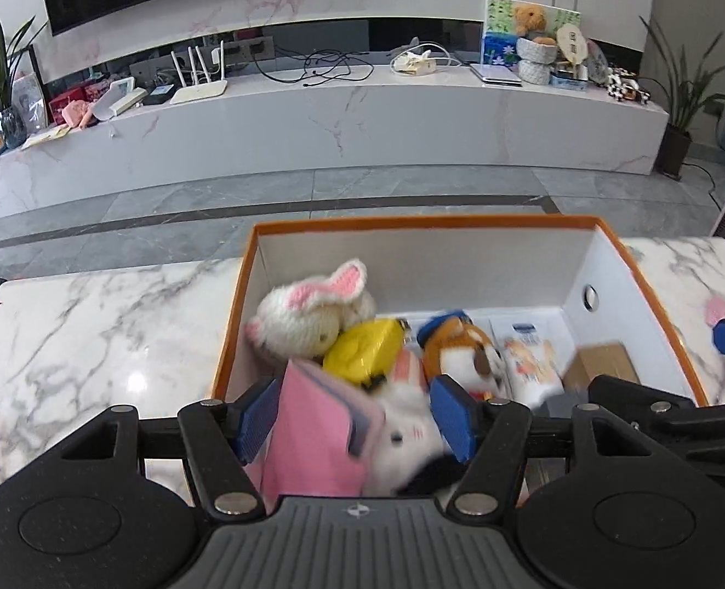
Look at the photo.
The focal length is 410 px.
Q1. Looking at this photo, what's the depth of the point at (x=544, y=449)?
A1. 9.0 cm

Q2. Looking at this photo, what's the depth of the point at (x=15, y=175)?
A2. 123.4 cm

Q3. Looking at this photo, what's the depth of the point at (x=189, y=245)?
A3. 114.0 cm

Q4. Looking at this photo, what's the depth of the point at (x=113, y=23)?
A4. 109.4 cm

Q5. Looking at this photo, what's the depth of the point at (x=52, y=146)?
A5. 117.9 cm

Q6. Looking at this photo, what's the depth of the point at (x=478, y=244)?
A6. 32.7 cm

